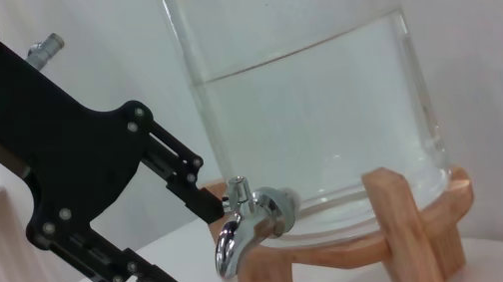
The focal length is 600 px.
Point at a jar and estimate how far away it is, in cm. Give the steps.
Position in the image: (283, 10)
Edges: (196, 95), (405, 25)
Apparent size = √((405 - 196)² + (95 - 25)²) = 220 px
Actual size ≈ 14.2 cm
Distance from the camera = focal length × actual size / apparent size = 600 × 14.2 / 220 = 38.7 cm
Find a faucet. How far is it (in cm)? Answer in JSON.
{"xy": [263, 214], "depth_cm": 39.2}
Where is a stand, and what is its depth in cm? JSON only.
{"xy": [416, 244], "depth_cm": 35.1}
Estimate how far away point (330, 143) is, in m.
0.382
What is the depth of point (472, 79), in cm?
51.2
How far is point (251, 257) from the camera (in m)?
0.475
